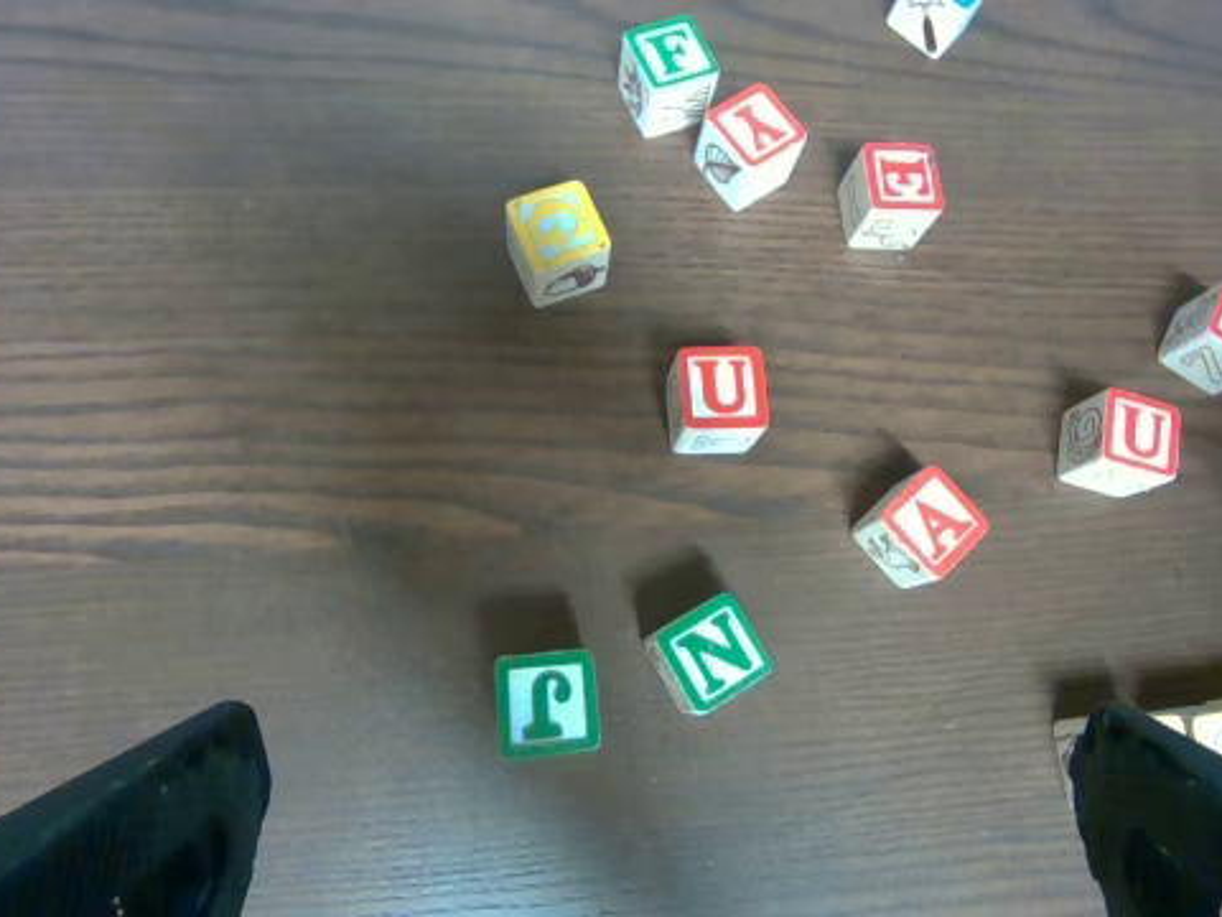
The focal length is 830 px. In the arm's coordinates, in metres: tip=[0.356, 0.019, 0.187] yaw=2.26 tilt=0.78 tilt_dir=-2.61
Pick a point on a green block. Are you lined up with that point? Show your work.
Green block: at (546, 678)
Going straight down, the gripper lands at: (577, 736)
Gap right in the image ≈ -0.010 m
Gap up in the image ≈ 0.017 m
Image right, in the arm's axes = (cos(yaw), sin(yaw)) = (cos(2.26), sin(2.26)) = (-0.636, 0.772)
Image up, in the arm's axes = (-sin(yaw), cos(yaw)) = (-0.772, -0.636)
Move = gap right × image right + gap up × image up = -0.010 × (-0.636, 0.772) + 0.017 × (-0.772, -0.636) = (-0.007, -0.019) m
Target = tip + move = (0.356, 0.019) + (-0.007, -0.019) = (0.349, 0.000) m
Distance to move = √((-0.007)² + (-0.019)²) = 0.02025 m
Lined up (within 0.02 m)? 0.02025 ≥ 0.02, so no
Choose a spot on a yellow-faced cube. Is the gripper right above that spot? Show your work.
Yellow-faced cube: at (558, 238)
Going straight down, the gripper lands at: (577, 736)
Gap right in the image ≈ -0.013 m
Gap up in the image ≈ 0.169 m
Image right, in the arm's axes = (cos(yaw), sin(yaw)) = (cos(2.26), sin(2.26)) = (-0.636, 0.772)
Image up, in the arm's axes = (-sin(yaw), cos(yaw)) = (-0.772, -0.636)
Move = gap right × image right + gap up × image up = -0.013 × (-0.636, 0.772) + 0.169 × (-0.772, -0.636) = (-0.122, -0.118) m
Target = tip + move = (0.356, 0.019) + (-0.122, -0.118) = (0.234, -0.099) m
Distance to move = √((-0.122)² + (-0.118)²) = 0.170 m
Lined up (within 0.02 m)? 0.170 ≥ 0.02, so no
